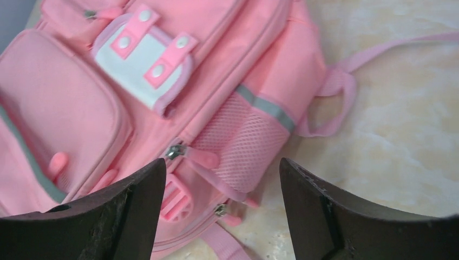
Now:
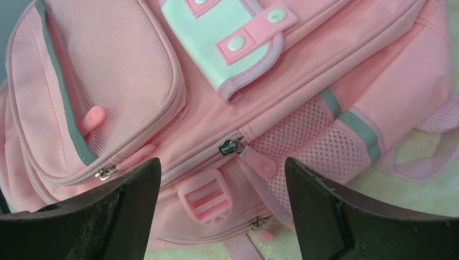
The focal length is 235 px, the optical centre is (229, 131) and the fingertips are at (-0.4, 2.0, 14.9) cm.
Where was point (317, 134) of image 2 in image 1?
[243, 121]
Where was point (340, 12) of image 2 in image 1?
[230, 27]
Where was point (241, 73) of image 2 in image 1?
[167, 92]
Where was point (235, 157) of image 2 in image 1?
[183, 159]
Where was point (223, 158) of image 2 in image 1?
[172, 163]
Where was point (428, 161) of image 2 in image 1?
[336, 118]
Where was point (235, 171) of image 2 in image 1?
[187, 170]
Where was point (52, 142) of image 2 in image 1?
[24, 195]
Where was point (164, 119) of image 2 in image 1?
[117, 146]
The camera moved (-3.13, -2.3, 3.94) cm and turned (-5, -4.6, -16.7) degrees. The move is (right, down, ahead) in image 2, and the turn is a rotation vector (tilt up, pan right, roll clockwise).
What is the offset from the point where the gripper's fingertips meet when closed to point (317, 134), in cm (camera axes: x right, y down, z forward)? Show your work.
Same point in image 1: (243, 121)
Lens distortion: small
Corrected for the turn = (243, 121) rotated by (5, 4.6, 16.7) degrees = (267, 108)
Shift in x = 267 - 317 = -50 px
Pixels from centre = 267 - 229 = 38 px
Depth = (focal length * move right - pixels from centre * move ahead) / shift = (235 * (-3.13) - 38 * 3.94) / (-50) = (-735.55 - 149.72) / (-50) = -885.27 / (-50) = 17.7 cm
Right of the camera = (x - centre x) * depth / focal length = (317 - 229) * 17.7 / 235 = 6.6 cm
Down from the camera = (y - centre y) * depth / focal length = (134 - 131) * 17.7 / 235 = 0.2 cm
Offset = (right, down, depth) - fingertips = (6.6, 0.2, 17.7) - (-0.4, 2.0, 14.9) = (7.0, -1.8, 2.8) cm
If I closed now, would that point be between the fingertips? no
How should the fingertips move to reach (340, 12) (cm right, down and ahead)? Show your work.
Same point in image 1: (230, 27)
Lens distortion: small
Corrected for the turn = (230, 27) rotated by (5, 4.6, 16.7) degrees = (284, 8)
Shift in x = 284 - 340 = -56 px
Pixels from centre = 284 - 229 = 55 px
Depth = (focal length * move right - pixels from centre * move ahead) / shift = (235 * (-3.13) - 55 * 3.94) / (-56) = (-735.55 - 216.7) / (-56) = -952.25 / (-56) = 17.0 cm
Right of the camera ~ 8.1 cm
Down from the camera ~ -8.8 cm
Offset = (right, down, depth) - fingertips = (8.1, -8.8, 17.0) - (-0.4, 2.0, 14.9) = (8.5, -10.8, 2.1) cm
If I closed now, would that point be between the fingertips? no
